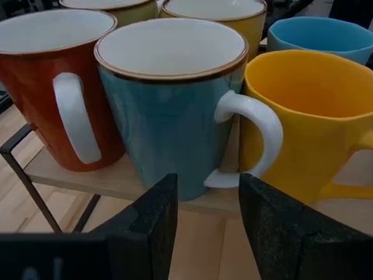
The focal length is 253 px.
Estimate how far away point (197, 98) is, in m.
0.133
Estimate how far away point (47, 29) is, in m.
0.195
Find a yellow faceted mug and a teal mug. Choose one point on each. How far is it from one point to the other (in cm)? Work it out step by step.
Yellow faceted mug: at (311, 124), depth ≈ 13.1 cm
Teal mug: at (171, 101), depth ≈ 13.2 cm
Offset across the image ≈ 7.4 cm
Depth offset = 13.2 − 13.1 = 0.1 cm
Total distance = √(offset across the image² + depth offset²) = √(7.4² + 0.1²) = 7.4 cm
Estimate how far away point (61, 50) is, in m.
0.149
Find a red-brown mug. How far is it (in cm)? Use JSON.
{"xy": [54, 85], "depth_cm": 15.1}
